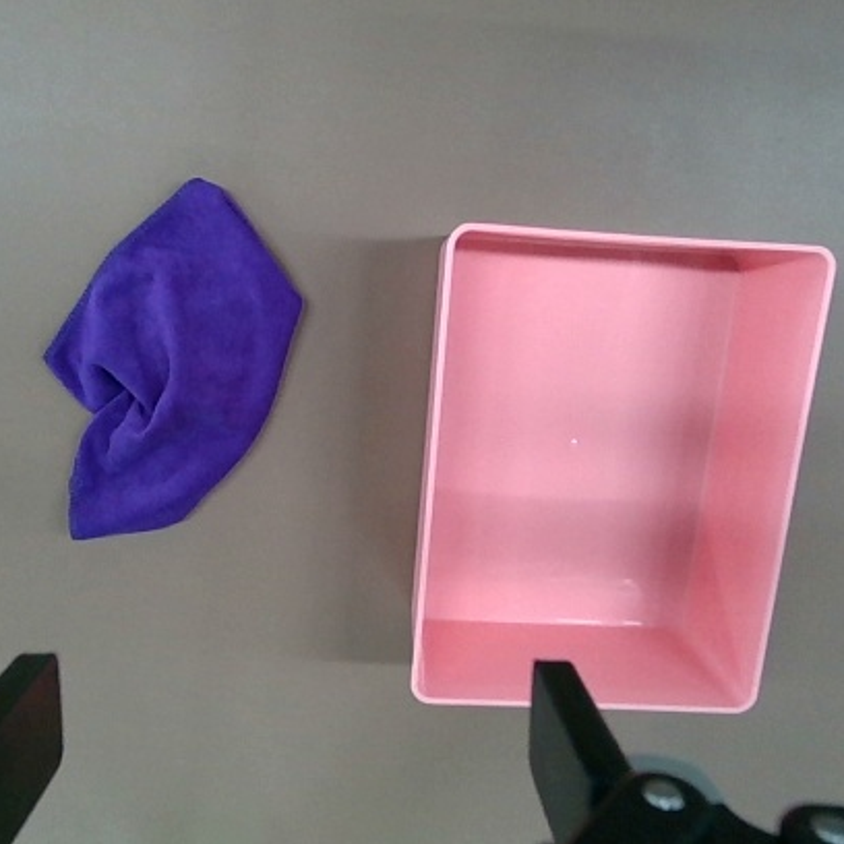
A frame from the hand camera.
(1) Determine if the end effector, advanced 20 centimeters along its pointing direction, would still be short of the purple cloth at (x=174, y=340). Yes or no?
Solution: yes
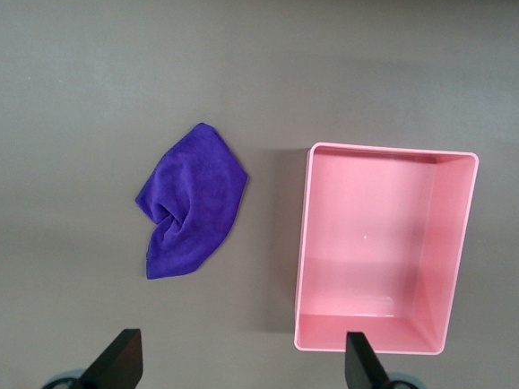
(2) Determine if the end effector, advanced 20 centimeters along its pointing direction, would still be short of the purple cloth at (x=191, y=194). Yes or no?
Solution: yes
